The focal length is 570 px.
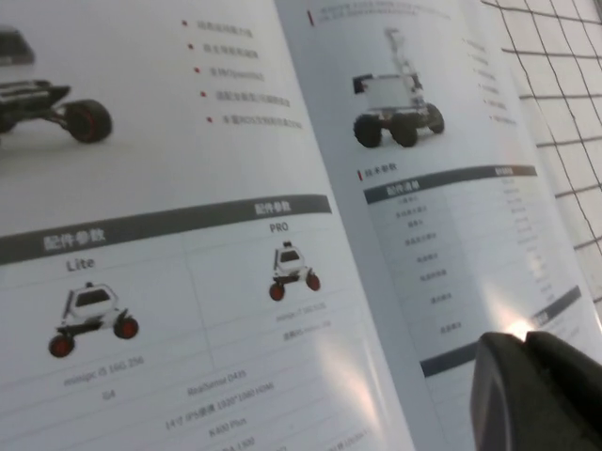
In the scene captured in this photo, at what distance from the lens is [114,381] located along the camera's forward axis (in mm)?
199

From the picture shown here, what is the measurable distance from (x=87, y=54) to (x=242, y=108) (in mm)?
72

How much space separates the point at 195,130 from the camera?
0.254 m

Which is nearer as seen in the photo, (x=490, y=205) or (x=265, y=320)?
(x=265, y=320)

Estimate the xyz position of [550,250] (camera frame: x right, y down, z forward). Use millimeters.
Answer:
(166, 11, 376)

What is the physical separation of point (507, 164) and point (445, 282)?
124 mm

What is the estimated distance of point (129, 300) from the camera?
0.211 metres

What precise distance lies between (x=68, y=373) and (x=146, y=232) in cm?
6.0

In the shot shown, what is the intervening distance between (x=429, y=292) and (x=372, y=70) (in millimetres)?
130

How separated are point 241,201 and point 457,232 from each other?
12.8 centimetres

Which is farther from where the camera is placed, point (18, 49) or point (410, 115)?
point (410, 115)

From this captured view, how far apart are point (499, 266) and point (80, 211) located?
0.729 feet

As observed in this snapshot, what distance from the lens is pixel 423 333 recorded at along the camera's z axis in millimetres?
283

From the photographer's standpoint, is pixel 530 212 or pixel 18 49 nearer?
pixel 18 49

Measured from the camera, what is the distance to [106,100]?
23.6cm

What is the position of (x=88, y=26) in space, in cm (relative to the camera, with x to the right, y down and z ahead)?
(-9.0, -8.9, 24.6)

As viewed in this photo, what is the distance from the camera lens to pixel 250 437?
21.6 centimetres

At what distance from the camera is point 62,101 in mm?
226

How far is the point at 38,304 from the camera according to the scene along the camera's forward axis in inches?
7.66

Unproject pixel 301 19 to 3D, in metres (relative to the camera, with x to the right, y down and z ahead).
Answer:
(0.002, -0.120, 0.320)

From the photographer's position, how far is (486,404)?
0.104 m
